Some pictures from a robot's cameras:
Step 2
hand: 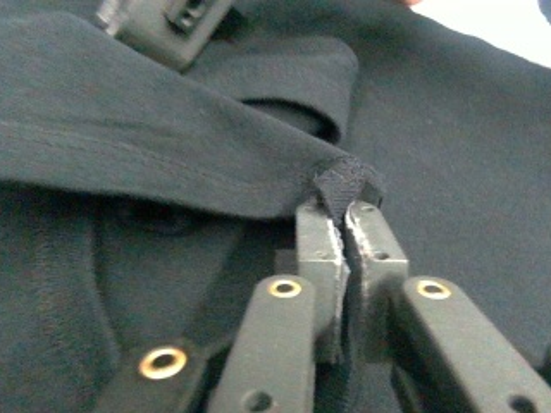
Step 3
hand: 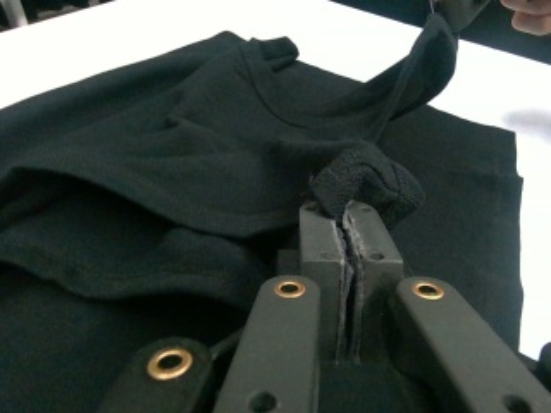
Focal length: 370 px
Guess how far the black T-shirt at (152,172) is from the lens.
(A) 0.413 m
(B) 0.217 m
(B) 0.217 m
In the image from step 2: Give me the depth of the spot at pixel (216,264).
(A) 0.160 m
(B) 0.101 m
(B) 0.101 m
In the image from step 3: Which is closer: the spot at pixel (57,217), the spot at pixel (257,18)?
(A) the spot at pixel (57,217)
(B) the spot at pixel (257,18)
(A) the spot at pixel (57,217)
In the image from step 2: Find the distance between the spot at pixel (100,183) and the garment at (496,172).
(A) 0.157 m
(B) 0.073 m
(A) 0.157 m
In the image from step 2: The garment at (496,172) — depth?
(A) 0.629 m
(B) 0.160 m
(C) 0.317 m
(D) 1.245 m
(B) 0.160 m
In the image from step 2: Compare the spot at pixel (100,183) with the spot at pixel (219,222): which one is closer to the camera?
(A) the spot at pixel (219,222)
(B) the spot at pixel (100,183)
(B) the spot at pixel (100,183)
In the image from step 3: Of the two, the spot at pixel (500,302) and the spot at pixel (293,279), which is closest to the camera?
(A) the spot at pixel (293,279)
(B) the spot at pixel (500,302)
(A) the spot at pixel (293,279)
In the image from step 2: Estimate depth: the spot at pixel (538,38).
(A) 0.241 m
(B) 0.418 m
(A) 0.241 m
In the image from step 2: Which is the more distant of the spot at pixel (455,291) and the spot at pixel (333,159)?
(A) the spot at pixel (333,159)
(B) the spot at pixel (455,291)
(A) the spot at pixel (333,159)
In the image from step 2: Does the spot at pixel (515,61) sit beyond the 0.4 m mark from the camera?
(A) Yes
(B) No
(B) No
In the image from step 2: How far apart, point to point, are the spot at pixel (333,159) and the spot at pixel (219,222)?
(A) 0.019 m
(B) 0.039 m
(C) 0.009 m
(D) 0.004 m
(B) 0.039 m
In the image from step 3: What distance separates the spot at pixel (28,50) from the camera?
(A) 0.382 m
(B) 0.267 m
(A) 0.382 m
